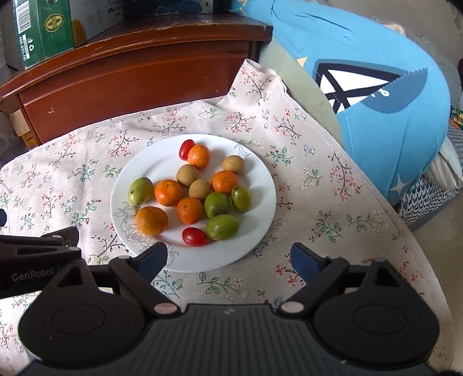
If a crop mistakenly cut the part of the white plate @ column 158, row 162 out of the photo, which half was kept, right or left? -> Right.
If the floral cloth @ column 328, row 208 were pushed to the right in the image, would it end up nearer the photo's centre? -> No.
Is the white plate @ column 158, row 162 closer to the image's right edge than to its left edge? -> No.
